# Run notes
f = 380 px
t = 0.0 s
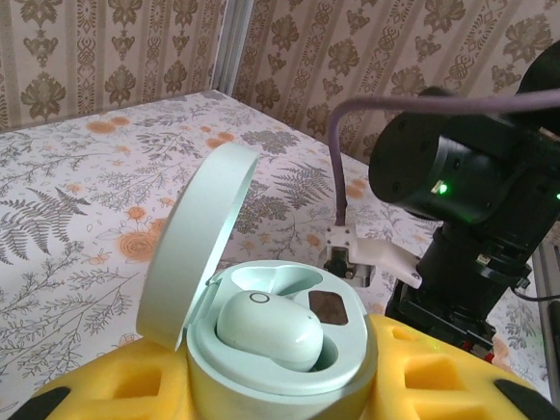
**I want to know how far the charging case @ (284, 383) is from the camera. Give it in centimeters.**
6.2cm

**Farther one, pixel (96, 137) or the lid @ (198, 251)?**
pixel (96, 137)

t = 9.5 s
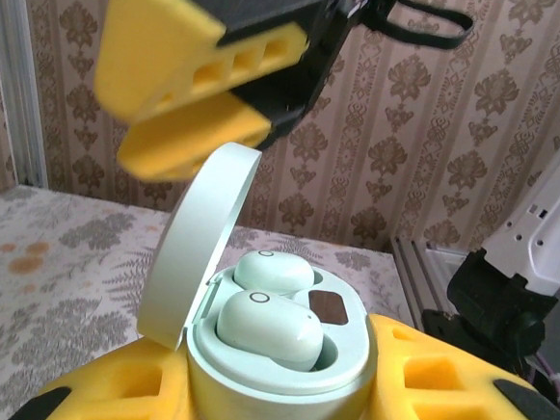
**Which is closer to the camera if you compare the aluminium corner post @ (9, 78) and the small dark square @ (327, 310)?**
the small dark square

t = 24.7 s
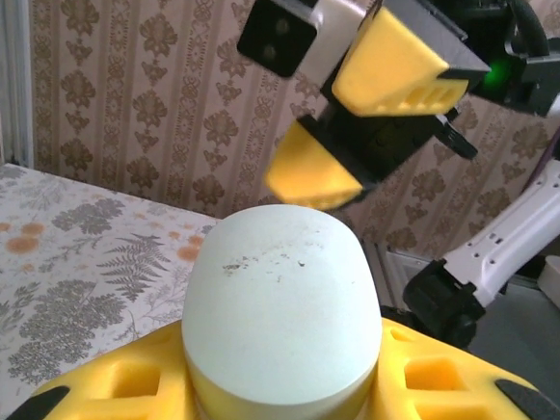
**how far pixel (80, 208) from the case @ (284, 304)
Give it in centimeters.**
67.1cm

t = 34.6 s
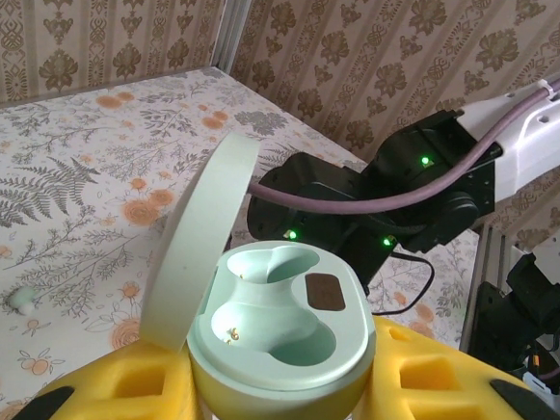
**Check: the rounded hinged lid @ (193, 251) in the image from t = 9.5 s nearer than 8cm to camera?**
yep

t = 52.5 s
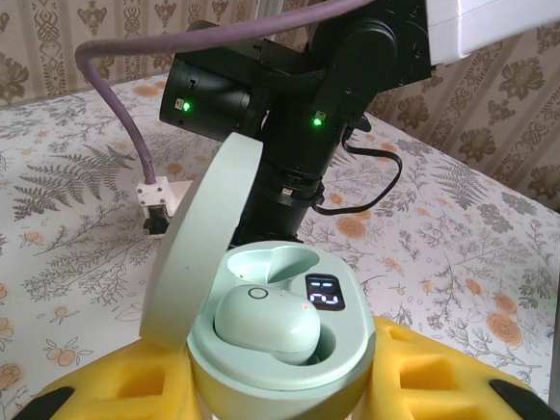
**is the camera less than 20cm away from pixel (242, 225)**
nope

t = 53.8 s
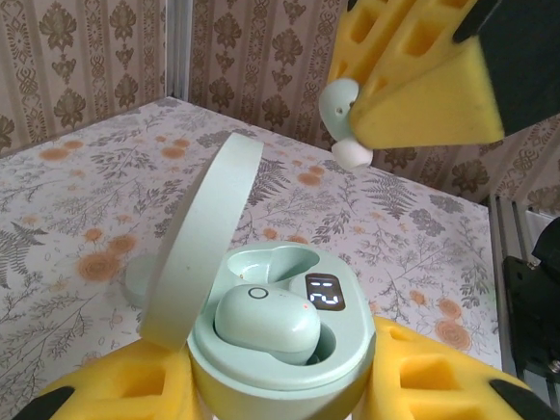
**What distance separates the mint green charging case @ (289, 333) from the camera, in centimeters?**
6.9cm

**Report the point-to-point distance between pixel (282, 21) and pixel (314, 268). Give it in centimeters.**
74.9cm

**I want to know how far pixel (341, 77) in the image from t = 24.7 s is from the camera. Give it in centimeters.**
14.0cm

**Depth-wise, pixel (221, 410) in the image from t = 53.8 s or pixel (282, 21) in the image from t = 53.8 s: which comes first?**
pixel (221, 410) in the image from t = 53.8 s

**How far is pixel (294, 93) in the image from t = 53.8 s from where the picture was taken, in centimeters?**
80.0cm

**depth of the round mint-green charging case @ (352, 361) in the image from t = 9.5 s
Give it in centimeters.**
6.9cm

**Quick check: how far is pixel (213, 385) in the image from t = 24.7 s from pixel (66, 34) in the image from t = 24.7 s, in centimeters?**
78.6cm

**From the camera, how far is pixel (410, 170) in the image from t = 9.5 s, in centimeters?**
66.9cm

